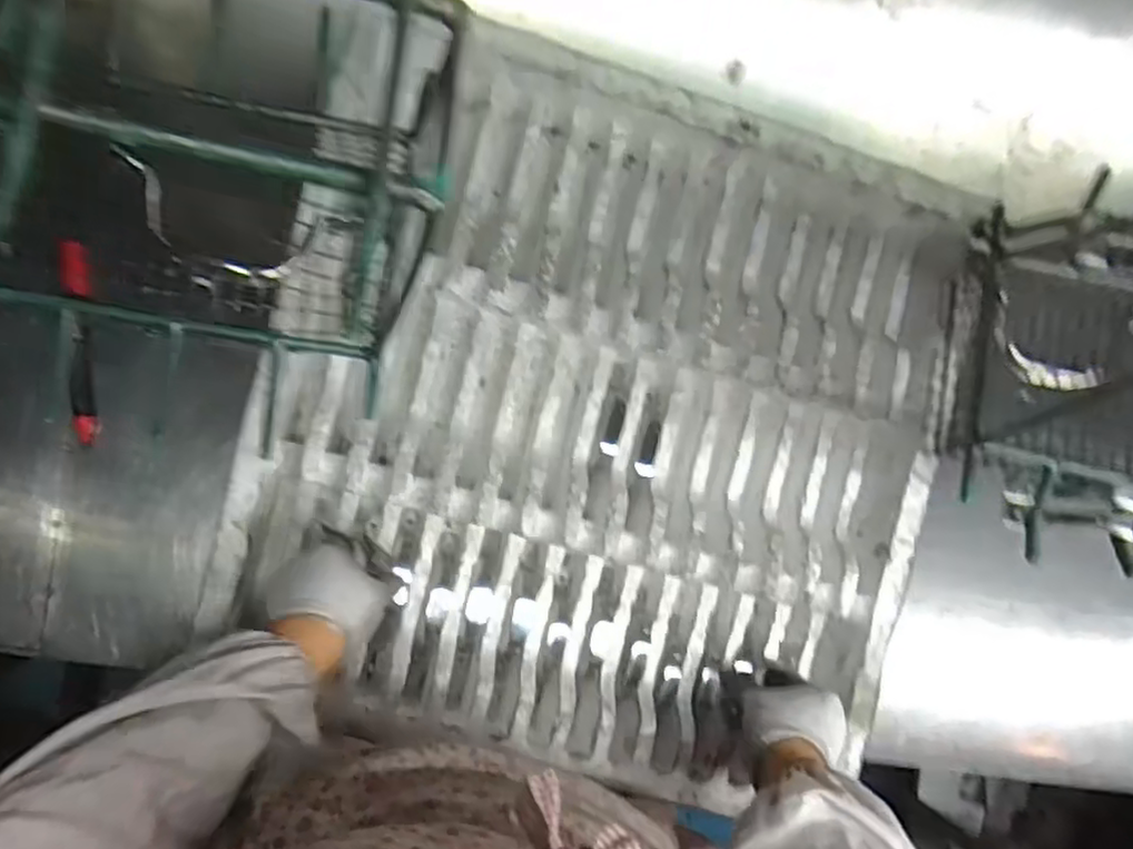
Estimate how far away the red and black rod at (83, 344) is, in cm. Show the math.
Edge pixels: (72, 239), (88, 446)
Physical size ≈ 16.5 cm
Size in pixels = √((88 - 72)² + (446 - 239)²) = 208 px
Focal length ≈ 760 px
Distance from the camera = focal length × physical size / size in pixels = 760 × 16.5 / 208 = 60.3 cm
